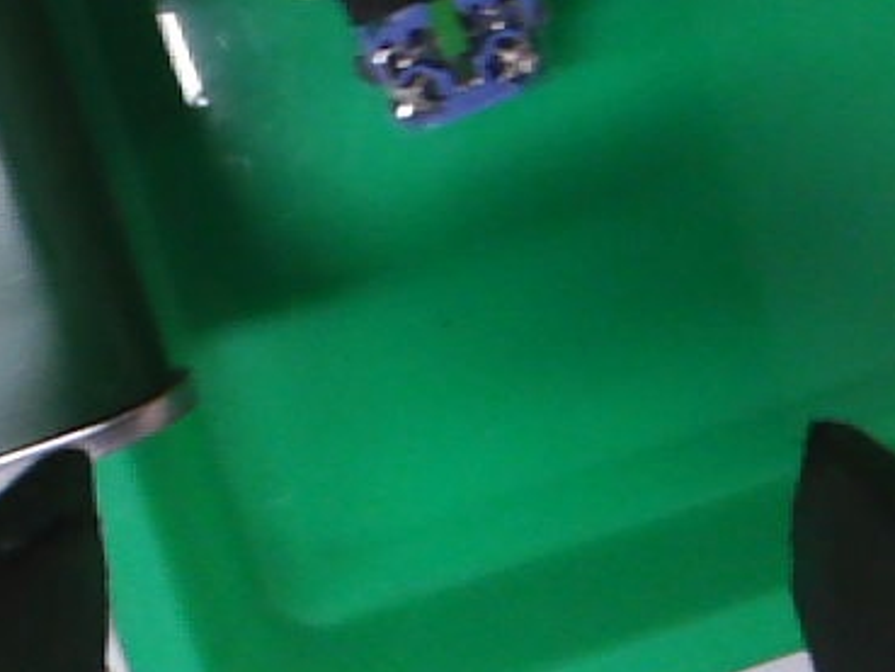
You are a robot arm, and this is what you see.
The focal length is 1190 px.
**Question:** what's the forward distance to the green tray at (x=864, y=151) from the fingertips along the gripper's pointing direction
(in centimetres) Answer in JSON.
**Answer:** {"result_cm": 15.1}

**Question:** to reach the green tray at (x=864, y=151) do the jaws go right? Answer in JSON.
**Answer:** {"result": true}

